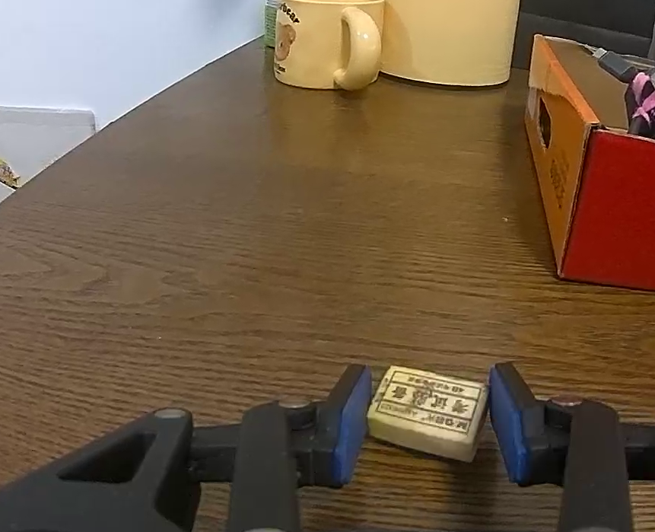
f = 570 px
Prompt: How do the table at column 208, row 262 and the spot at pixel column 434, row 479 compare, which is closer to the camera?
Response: the spot at pixel column 434, row 479

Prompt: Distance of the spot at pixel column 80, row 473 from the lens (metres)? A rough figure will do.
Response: approx. 0.08 meters

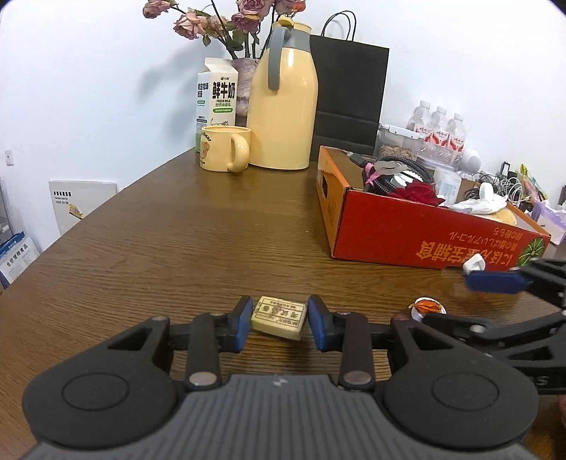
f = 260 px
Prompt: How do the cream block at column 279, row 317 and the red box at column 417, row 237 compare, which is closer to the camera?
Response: the cream block

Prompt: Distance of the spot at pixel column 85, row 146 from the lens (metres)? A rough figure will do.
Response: approx. 0.73 meters

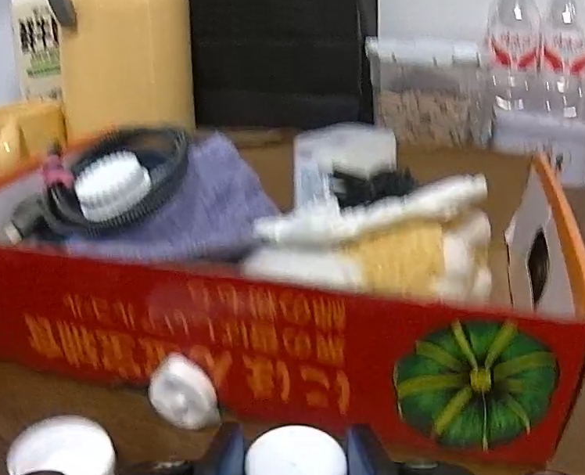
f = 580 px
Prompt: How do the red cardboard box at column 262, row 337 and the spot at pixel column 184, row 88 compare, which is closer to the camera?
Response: the red cardboard box at column 262, row 337

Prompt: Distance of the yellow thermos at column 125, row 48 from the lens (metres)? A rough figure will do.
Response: approx. 0.52 meters

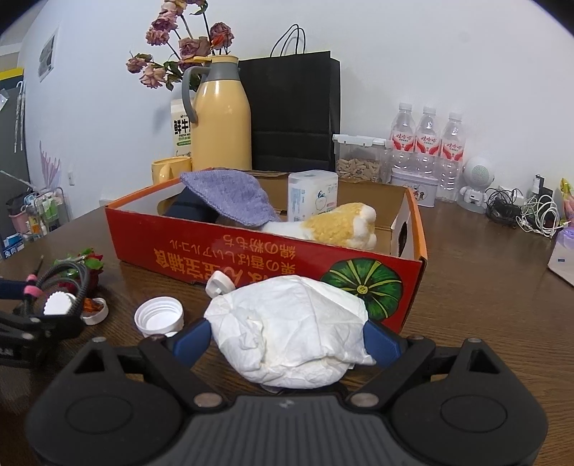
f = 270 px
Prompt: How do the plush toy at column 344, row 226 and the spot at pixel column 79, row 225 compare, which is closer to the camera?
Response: the plush toy at column 344, row 226

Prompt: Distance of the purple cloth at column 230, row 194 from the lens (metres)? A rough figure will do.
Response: approx. 0.28 meters

